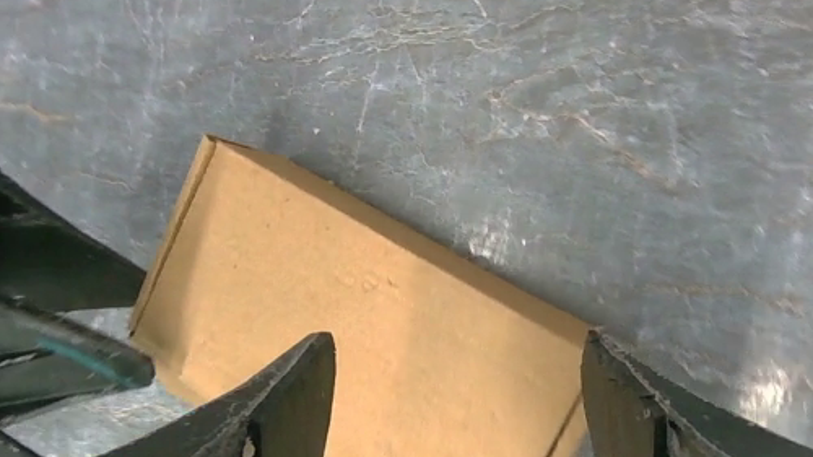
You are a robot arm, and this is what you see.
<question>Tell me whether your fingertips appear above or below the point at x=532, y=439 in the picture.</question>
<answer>above</answer>
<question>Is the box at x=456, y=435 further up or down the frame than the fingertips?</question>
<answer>down</answer>
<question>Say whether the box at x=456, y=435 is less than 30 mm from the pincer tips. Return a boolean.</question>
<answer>false</answer>
